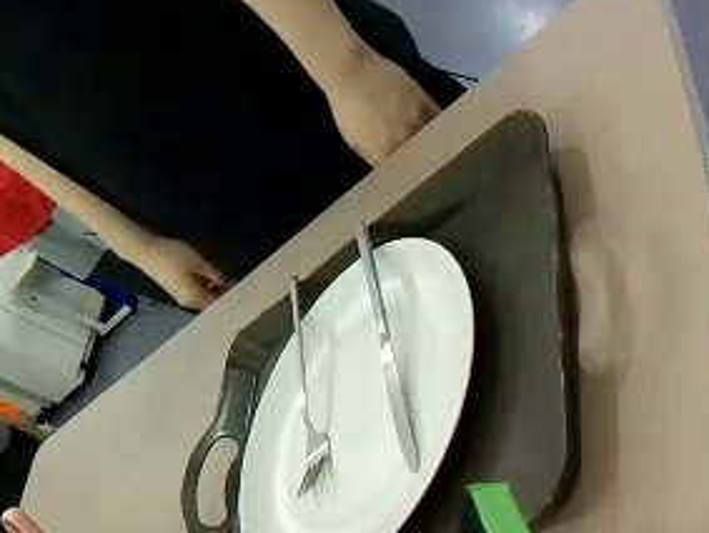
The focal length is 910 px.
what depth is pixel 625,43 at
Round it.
0.57 meters
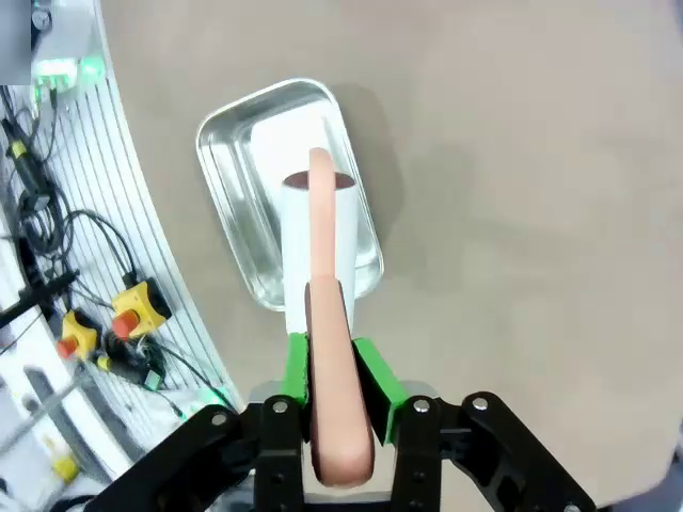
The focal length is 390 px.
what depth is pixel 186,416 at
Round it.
0.67 meters
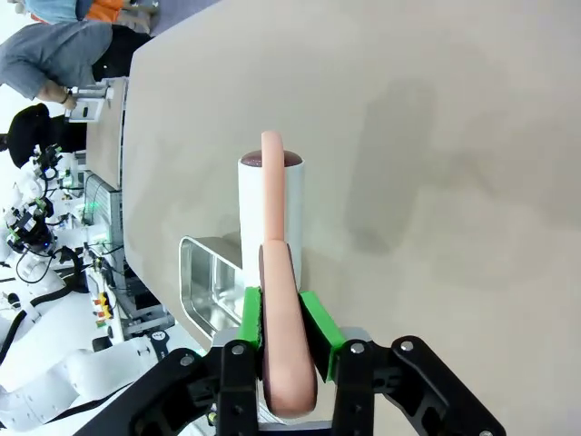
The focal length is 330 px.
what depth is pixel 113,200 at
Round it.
1.53 meters
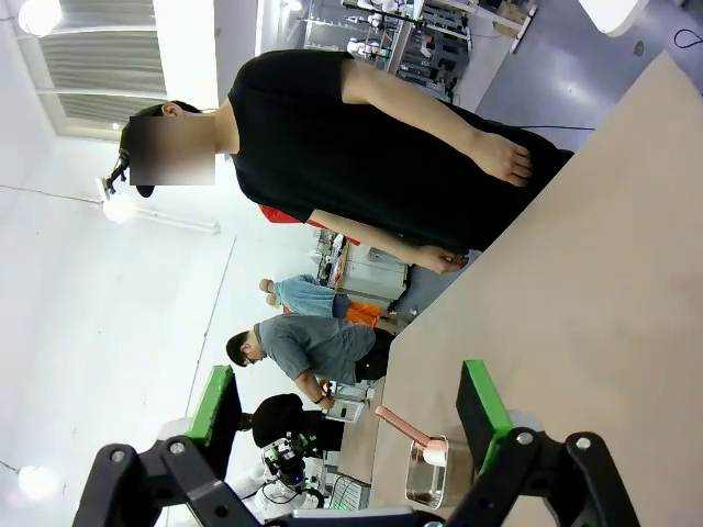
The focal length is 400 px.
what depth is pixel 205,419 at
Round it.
0.11 meters
